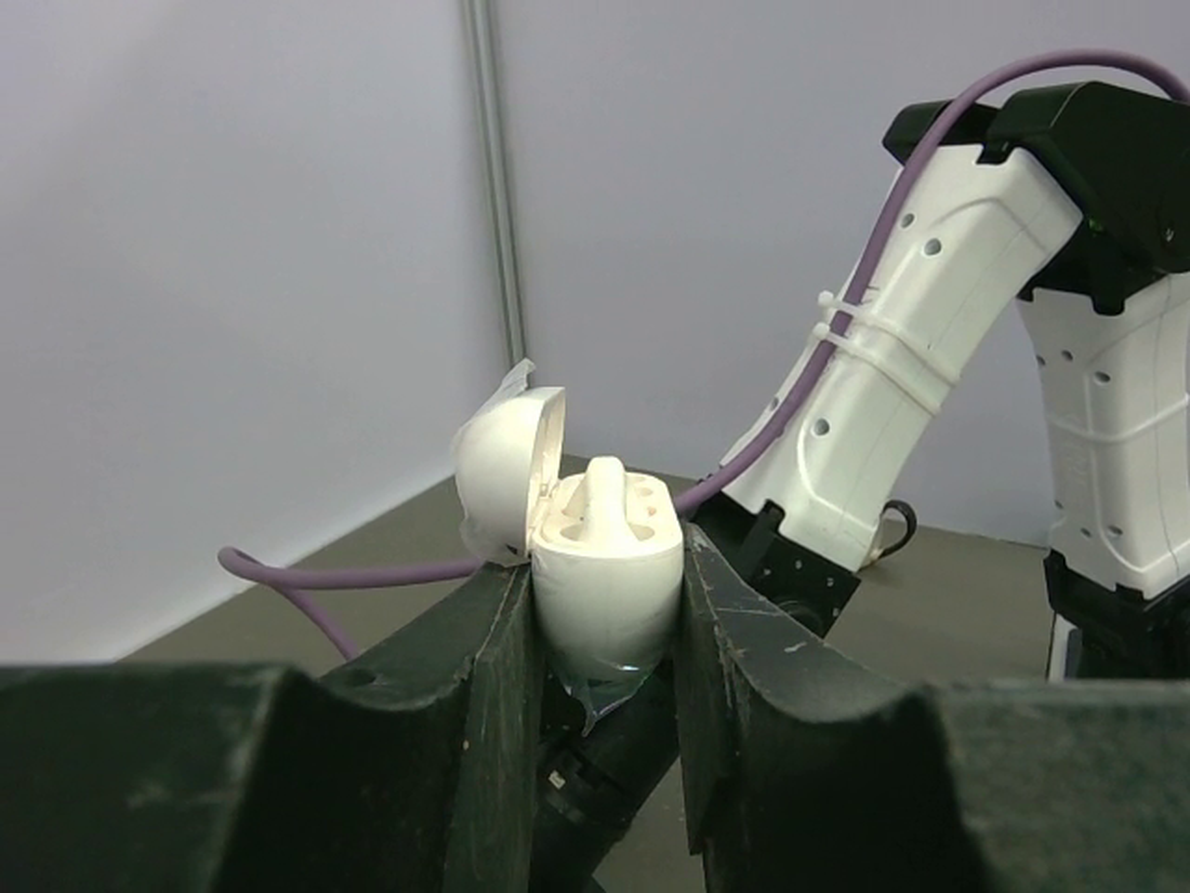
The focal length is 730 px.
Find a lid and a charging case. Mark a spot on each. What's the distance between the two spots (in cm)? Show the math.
Lid: at (510, 447), depth: about 10.9 cm
Charging case: at (597, 531), depth: about 10.9 cm
Gap across the image: about 1.8 cm
Depth gap = 10.9 - 10.9 = 0.0 cm
Total distance = sqrt(gap across the image^2 + depth gap^2) = sqrt(1.8^2 + 0.0^2) = 1.8 cm
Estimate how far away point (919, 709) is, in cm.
3.4
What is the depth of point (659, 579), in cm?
10.7
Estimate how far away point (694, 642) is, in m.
0.097
